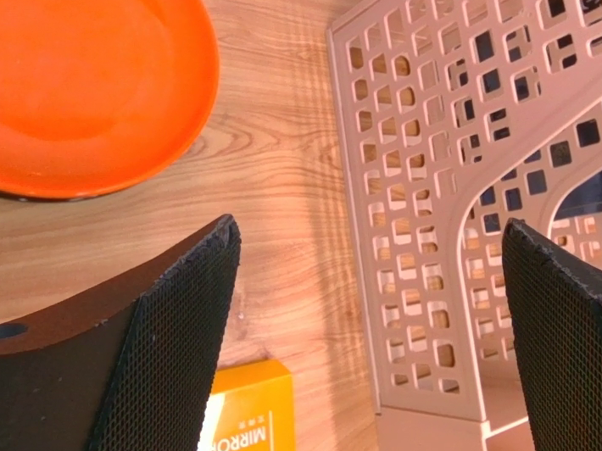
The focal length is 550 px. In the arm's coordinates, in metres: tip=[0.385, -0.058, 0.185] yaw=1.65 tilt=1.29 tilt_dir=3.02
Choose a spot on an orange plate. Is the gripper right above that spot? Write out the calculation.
Orange plate: at (13, 41)
Where the gripper would land: (173, 290)
Offset right in the picture ~ -0.093 m
Offset up in the picture ~ 0.102 m
Picture right, in the arm's axes = (cos(yaw), sin(yaw)) = (cos(1.65), sin(1.65)) = (-0.079, 0.997)
Picture up, in the arm's axes = (-sin(yaw), cos(yaw)) = (-0.997, -0.079)
Move = offset right * picture right + offset up * picture up = -0.093 * (-0.079, 0.997) + 0.102 * (-0.997, -0.079) = (-0.094, -0.101) m
Goal = tip + move = (0.385, -0.058) + (-0.094, -0.101) = (0.291, -0.159) m
Length of the move = sqrt((-0.094)**2 + (-0.101)**2) = 0.138 m
Lined up (within 0.02 m)? 0.138 >= 0.02, so no
